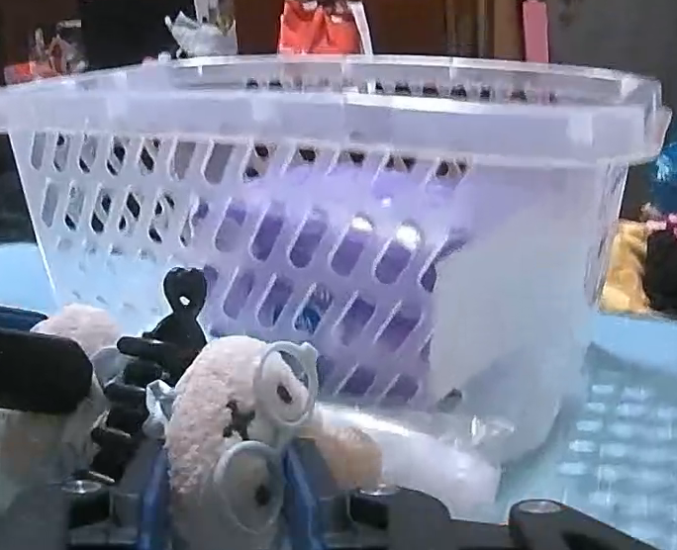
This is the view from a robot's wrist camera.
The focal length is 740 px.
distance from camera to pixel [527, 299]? 8.9 in
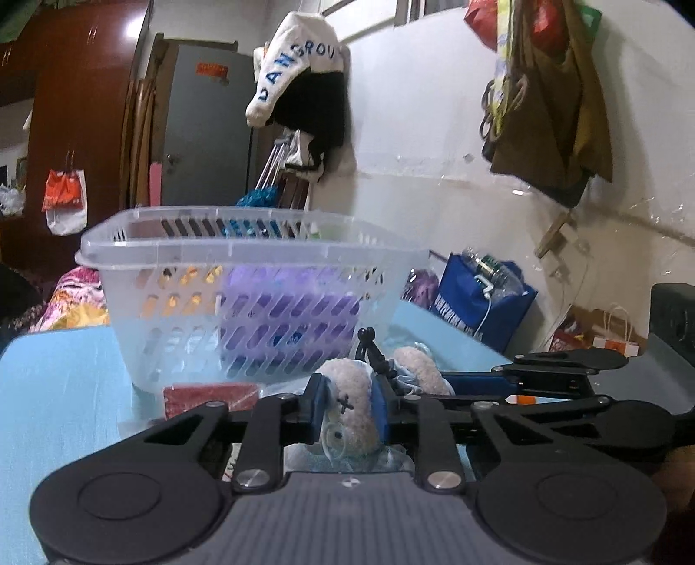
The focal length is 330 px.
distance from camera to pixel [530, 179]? 21.4 in
